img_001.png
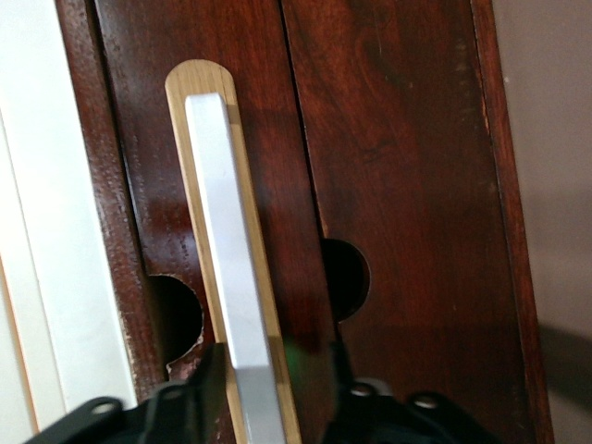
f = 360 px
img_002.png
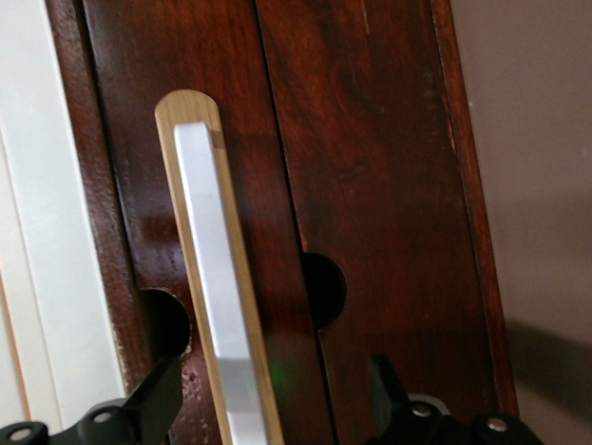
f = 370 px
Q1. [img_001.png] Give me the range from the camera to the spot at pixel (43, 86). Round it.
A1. Estimated at 14 cm.

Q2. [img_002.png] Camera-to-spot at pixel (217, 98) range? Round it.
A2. The spot at pixel (217, 98) sits about 17 cm away.

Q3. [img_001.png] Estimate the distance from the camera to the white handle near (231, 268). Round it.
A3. About 13 cm.

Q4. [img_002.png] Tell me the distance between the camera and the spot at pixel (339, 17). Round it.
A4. 19 cm, roughly.

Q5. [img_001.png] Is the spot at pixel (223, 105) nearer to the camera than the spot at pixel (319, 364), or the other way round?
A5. The spot at pixel (223, 105), by the look of it.

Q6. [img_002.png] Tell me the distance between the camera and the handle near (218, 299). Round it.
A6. That's 15 cm.

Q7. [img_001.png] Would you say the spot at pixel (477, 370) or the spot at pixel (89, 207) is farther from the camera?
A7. The spot at pixel (477, 370) is deeper.

